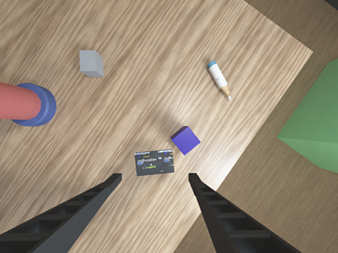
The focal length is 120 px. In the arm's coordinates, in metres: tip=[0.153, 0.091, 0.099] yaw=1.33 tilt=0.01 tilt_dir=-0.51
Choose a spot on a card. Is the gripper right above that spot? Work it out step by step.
Card: pixel (154, 162)
Going straight down, the gripper lands at: (162, 146)
Offset right in the picture ≈ -0.016 m
Offset up in the picture ≈ -0.035 m
Picture right, in the arm's axes = (cos(yaw), sin(yaw)) = (cos(1.33), sin(1.33)) = (0.238, 0.971)
Picture up, in the arm's axes = (-sin(yaw), cos(yaw)) = (-0.971, 0.238)
Move = offset right · picture right + offset up · picture up = -0.016 · (0.238, 0.971) + (-0.035) · (-0.971, 0.238) = (0.030, -0.024) m
Goal = tip + move = (0.153, 0.091) + (0.030, -0.024) = (0.183, 0.067) m
Distance to move = √(0.030² + (-0.024)²) = 0.038 m
Lined up (within 0.02 m)? 0.038 ≥ 0.02, so no
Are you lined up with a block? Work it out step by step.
Block: pixel (184, 139)
Going straight down, the gripper lands at: (162, 146)
Offset right in the picture ≈ 0.044 m
Offset up in the picture ≈ 0.023 m
Picture right, in the arm's axes = (cos(yaw), sin(yaw)) = (cos(1.33), sin(1.33)) = (0.238, 0.971)
Picture up, in the arm's axes = (-sin(yaw), cos(yaw)) = (-0.971, 0.238)
Move = offset right · picture right + offset up · picture up = 0.044 · (0.238, 0.971) + 0.023 · (-0.971, 0.238) = (-0.012, 0.048) m
Goal = tip + move = (0.153, 0.091) + (-0.012, 0.048) = (0.141, 0.139) m
Distance to move = √((-0.012)² + 0.048²) = 0.049 m
Lined up (within 0.02 m)? 0.049 ≥ 0.02, so no
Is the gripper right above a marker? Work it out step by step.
Marker: pixel (218, 78)
Going straight down, the gripper lands at: (162, 146)
Offset right in the picture ≈ 0.121 m
Offset up in the picture ≈ 0.150 m
Picture right, in the arm's axes = (cos(yaw), sin(yaw)) = (cos(1.33), sin(1.33)) = (0.238, 0.971)
Picture up, in the arm's axes = (-sin(yaw), cos(yaw)) = (-0.971, 0.238)
Move = offset right · picture right + offset up · picture up = 0.121 · (0.238, 0.971) + 0.150 · (-0.971, 0.238) = (-0.117, 0.153) m
Goal = tip + move = (0.153, 0.091) + (-0.117, 0.153) = (0.036, 0.244) m
Distance to move = √((-0.117)² + 0.153²) = 0.193 m
Lined up (within 0.02 m)? 0.193 ≥ 0.02, so no
